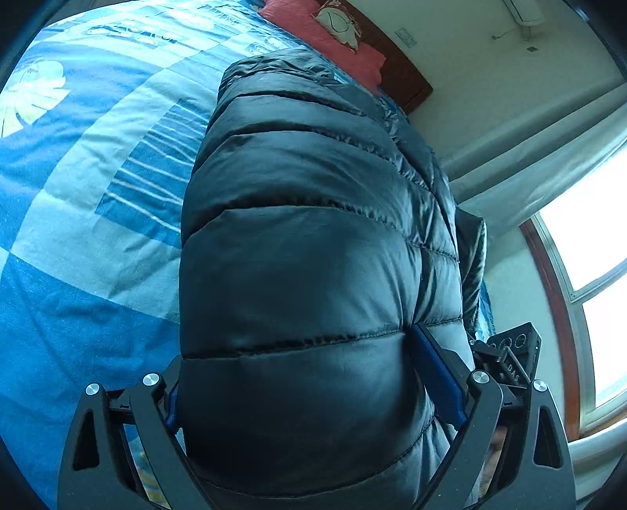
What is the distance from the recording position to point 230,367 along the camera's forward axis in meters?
0.06

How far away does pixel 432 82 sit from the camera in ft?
4.18

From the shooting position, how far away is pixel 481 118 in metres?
0.94

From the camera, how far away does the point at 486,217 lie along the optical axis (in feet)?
2.35

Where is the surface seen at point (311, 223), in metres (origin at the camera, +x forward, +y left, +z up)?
(0.084, 0.001, 0.013)

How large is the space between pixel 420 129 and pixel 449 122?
224 mm

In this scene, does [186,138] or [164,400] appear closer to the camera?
[164,400]

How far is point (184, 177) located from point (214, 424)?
177 mm

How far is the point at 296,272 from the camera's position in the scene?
7.6 cm

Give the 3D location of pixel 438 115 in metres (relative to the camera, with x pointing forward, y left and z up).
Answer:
(1.241, -0.834, 0.987)

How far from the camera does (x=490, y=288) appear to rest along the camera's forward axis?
74.3 centimetres

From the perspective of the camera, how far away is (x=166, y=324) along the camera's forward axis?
0.418 ft

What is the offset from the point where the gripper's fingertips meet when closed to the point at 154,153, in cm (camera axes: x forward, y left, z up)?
(1.8, 12.8, 12.2)

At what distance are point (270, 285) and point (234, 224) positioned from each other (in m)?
0.03

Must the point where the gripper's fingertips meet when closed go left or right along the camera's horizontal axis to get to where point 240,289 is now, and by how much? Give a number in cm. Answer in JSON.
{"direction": "left", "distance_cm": 2.2}

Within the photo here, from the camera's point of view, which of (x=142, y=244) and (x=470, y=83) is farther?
(x=470, y=83)

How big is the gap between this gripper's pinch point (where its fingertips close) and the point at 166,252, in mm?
109

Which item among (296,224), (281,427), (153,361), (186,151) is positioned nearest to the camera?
(281,427)

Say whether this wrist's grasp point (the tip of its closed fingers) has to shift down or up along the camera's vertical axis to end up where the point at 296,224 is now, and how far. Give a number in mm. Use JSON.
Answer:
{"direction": "up", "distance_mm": 48}

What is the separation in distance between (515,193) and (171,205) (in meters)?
0.99

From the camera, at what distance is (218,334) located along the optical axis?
0.223 feet

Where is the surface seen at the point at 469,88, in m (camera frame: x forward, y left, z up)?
(1.066, -1.065, 1.191)

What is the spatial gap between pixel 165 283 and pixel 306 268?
0.370ft

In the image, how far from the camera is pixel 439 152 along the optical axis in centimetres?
111.8

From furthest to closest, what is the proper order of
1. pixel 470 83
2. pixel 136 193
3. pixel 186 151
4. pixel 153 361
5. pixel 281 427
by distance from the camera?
1. pixel 470 83
2. pixel 186 151
3. pixel 136 193
4. pixel 153 361
5. pixel 281 427

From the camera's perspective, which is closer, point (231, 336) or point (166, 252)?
point (231, 336)
